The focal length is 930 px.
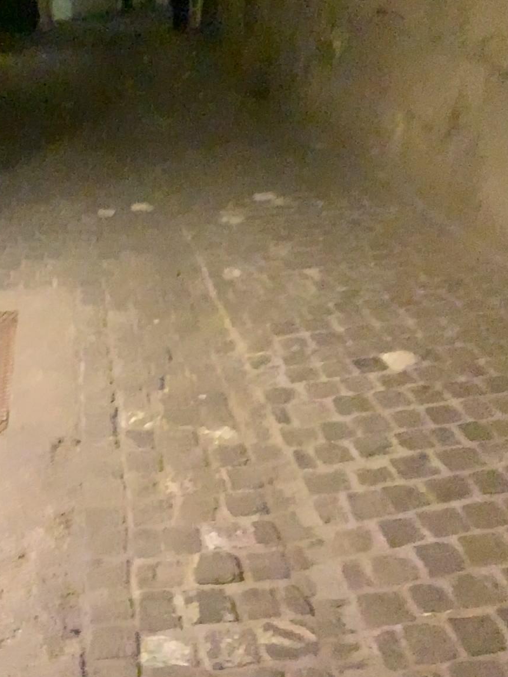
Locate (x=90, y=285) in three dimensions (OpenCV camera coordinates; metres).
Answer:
(-0.62, -0.20, 3.48)

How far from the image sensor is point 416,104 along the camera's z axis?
15.0 feet

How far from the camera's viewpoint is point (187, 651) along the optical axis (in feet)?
6.01

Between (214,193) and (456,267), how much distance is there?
1.43 metres

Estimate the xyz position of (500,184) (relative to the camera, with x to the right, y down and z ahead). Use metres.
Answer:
(0.99, -0.62, 3.79)

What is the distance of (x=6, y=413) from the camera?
8.49ft

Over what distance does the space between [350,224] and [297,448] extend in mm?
1862

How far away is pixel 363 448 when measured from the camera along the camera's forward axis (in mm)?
2488

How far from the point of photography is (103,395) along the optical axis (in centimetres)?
272

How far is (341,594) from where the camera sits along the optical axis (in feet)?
6.55

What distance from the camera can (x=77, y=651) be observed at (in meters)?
1.81

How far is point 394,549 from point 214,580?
0.41m

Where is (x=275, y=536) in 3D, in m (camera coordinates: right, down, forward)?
(0.05, 0.45, 2.17)

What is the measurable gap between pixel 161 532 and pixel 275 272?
168cm

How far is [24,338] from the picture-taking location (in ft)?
9.94

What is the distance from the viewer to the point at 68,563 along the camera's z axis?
204 cm
